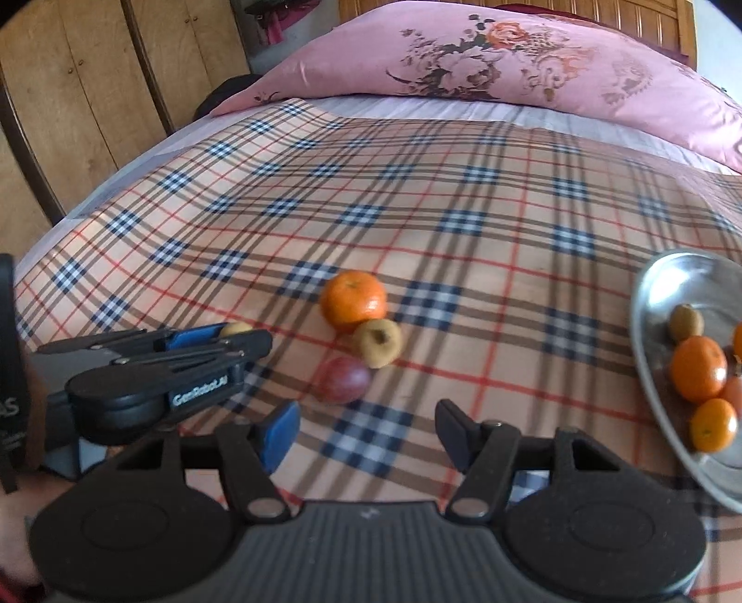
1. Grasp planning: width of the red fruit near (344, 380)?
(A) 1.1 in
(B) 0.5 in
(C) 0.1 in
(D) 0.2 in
A
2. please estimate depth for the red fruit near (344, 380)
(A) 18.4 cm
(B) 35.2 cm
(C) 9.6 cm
A
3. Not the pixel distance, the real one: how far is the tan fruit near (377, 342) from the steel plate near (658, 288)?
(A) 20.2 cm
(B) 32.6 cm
A
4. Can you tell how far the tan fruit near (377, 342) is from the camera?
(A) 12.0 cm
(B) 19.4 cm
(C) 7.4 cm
B
